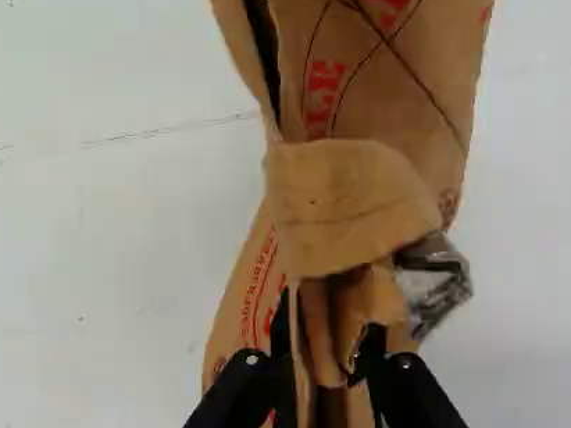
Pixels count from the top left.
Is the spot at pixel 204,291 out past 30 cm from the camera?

Yep.

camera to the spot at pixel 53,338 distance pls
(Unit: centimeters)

Approximately 69.3 cm.

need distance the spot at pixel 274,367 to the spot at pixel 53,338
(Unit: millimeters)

Approximately 745 mm.

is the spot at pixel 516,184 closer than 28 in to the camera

Yep.

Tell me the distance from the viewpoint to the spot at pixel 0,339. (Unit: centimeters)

Approximately 73.0 cm.

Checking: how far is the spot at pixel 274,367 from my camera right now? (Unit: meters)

Approximately 0.126 m.

